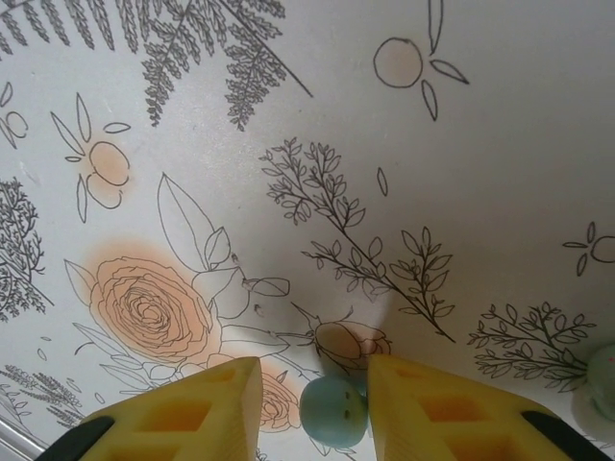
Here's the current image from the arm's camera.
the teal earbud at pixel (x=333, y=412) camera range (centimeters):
9.1
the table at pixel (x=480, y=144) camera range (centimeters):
6.7
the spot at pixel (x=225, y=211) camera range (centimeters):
8.5
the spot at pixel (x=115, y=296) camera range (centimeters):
10.6
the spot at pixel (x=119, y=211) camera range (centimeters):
9.2
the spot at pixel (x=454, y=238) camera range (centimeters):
7.6
